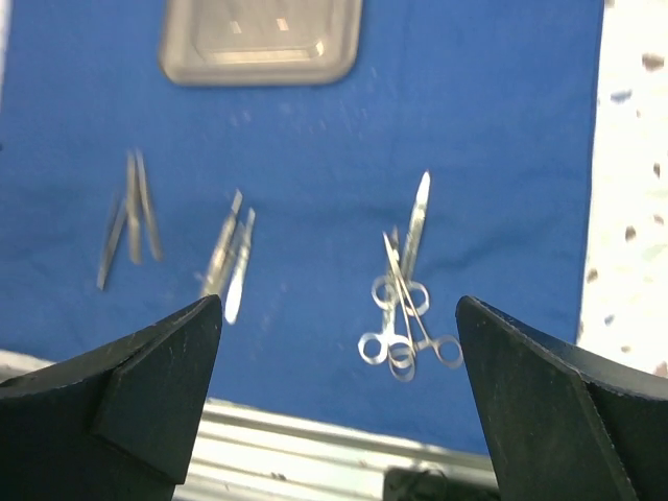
Measured from the camera, pixel <112, 112> is 0.51 meters away.
From the viewpoint of this photo, pixel <340, 219> is 0.42 meters away.
Between pixel <111, 296> and pixel <396, 243>, the one that comes first in depth is pixel <396, 243>.
